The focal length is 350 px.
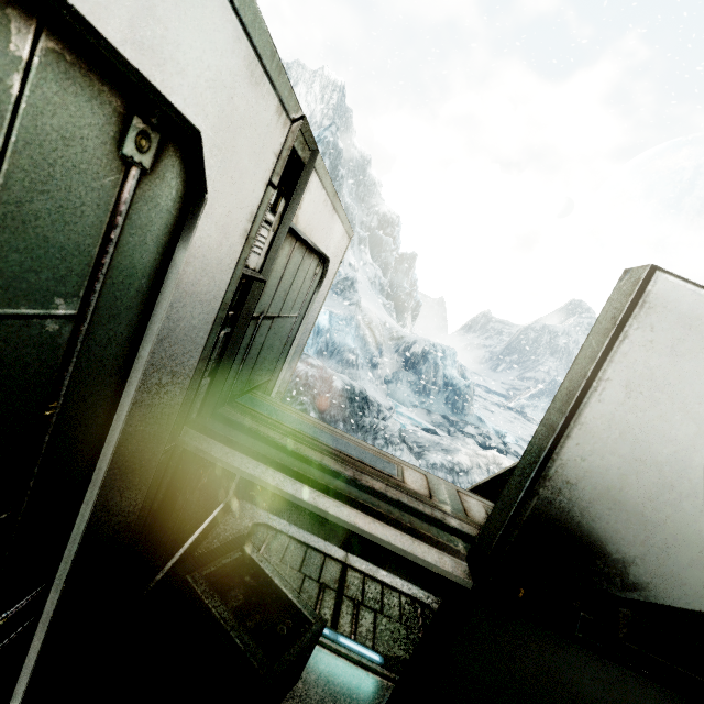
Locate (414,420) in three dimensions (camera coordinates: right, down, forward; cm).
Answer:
(422, 467, 2392)

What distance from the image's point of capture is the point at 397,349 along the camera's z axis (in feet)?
95.7

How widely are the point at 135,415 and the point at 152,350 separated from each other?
0.23 m

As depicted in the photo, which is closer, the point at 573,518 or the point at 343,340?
the point at 573,518

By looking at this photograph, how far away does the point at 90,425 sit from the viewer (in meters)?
0.94

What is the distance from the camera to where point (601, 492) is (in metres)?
1.28

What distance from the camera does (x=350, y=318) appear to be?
23.7 meters

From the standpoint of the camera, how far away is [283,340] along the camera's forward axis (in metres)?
2.46

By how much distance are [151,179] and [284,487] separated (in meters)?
1.14

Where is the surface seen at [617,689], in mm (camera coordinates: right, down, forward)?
(1013, 1286, 1343)

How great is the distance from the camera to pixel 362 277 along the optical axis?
124 ft

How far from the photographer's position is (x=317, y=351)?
21.7 meters

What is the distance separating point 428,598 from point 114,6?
158 inches

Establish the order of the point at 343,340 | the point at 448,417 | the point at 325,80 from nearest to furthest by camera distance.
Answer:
1. the point at 343,340
2. the point at 448,417
3. the point at 325,80

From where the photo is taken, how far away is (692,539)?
126 cm

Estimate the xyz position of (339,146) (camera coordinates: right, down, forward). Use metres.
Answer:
(-1.15, -18.70, 32.09)

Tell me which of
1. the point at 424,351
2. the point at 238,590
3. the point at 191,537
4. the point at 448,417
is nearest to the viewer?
the point at 238,590

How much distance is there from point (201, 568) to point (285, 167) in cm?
213

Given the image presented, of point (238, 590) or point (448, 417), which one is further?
point (448, 417)

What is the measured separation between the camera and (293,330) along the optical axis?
2.60m

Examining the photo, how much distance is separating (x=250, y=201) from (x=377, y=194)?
52.3m

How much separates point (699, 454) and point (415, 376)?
91.0 feet

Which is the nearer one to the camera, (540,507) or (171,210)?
(171,210)
